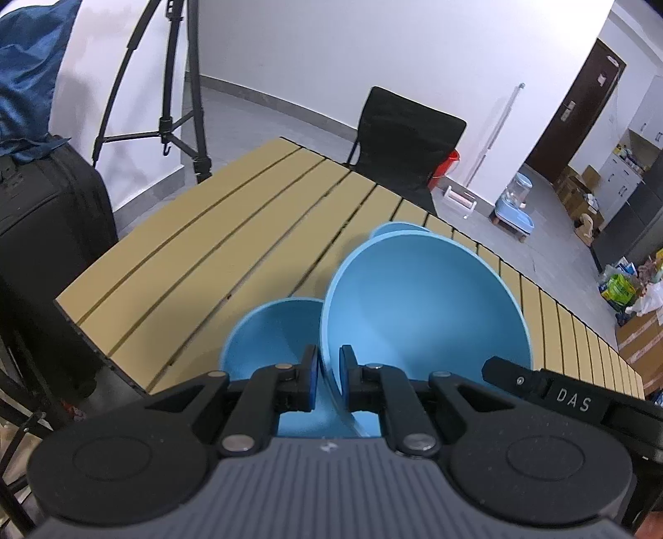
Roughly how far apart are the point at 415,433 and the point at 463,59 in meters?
1.774

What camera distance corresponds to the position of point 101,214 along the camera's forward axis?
40.4 cm

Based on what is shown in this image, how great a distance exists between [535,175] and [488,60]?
2.567 metres

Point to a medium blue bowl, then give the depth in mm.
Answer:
(269, 340), 285 mm

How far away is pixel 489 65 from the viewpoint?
1168 millimetres

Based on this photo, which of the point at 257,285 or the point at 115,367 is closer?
the point at 115,367

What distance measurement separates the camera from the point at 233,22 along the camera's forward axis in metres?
1.477

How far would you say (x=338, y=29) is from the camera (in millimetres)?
1346

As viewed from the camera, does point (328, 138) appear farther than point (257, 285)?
Yes

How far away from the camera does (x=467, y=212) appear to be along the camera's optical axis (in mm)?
1679

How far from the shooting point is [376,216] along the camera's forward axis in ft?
1.711

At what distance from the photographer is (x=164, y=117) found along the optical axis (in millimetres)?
567

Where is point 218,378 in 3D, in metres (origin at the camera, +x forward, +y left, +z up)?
(0.089, 0.036, -0.032)

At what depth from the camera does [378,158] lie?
976 mm

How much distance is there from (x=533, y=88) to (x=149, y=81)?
1.714 m

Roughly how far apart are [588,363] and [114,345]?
2.605ft

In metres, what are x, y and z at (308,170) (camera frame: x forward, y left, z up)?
(0.555, 0.042, 0.201)

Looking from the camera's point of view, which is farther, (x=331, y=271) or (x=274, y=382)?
(x=331, y=271)

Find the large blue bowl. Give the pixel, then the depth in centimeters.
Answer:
[427, 307], 21.7 centimeters
